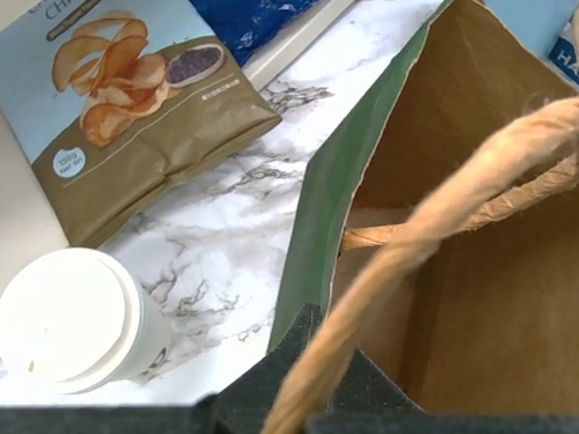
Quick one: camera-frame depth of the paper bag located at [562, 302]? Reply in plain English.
The depth is 21.1 cm.
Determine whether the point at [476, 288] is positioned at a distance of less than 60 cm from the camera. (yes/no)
Yes.
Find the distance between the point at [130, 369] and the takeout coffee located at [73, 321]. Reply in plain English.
About 4.9 cm apart.
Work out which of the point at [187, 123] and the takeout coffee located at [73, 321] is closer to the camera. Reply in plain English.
Should be the takeout coffee located at [73, 321].
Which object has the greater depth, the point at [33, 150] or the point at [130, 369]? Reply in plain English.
That's the point at [33, 150].
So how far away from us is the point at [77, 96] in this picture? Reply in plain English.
Somewhere near 46.4 cm.
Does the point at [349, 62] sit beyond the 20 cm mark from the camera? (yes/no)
Yes.
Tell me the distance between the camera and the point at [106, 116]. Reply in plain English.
I'd estimate 45.3 cm.
